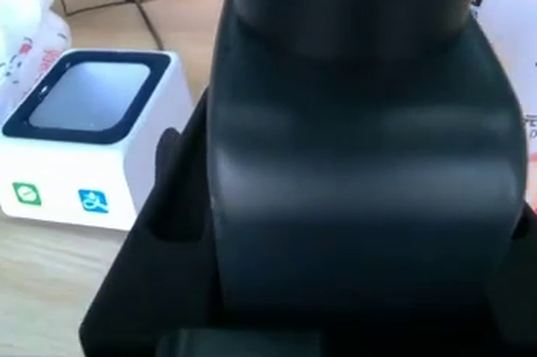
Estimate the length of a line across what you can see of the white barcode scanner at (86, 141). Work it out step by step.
Actual span ≈ 12.4 cm
Edges: (77, 224), (97, 50)
Apparent span = √((97 - 77)² + (224 - 50)²) = 175 px
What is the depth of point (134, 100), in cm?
32.0
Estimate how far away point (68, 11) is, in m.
0.618
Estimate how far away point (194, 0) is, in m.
0.606
